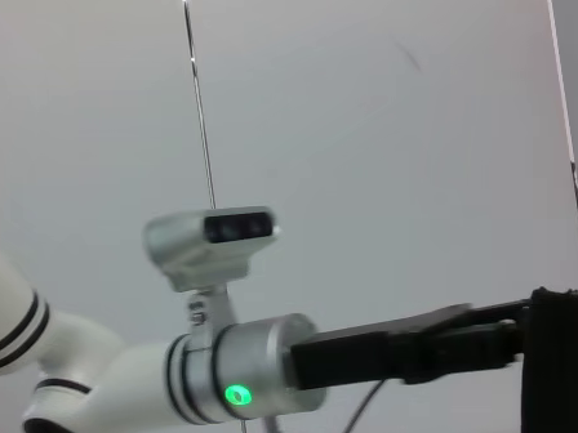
- The spot at (57,99): less than 56 centimeters from camera? (yes/no)
- No
- Work out how far the spot at (240,163) is from the camera's viewpoint. [centimetres]
- 84.9 centimeters
- How much distance lies between the spot at (12,321) and the spot at (102,30), point to point (centimetres)?
- 42.4 centimeters
- If I drew a straight line from the spot at (57,99) to the spot at (7,210), how long would it be (centimetres)?
- 12.8 centimeters
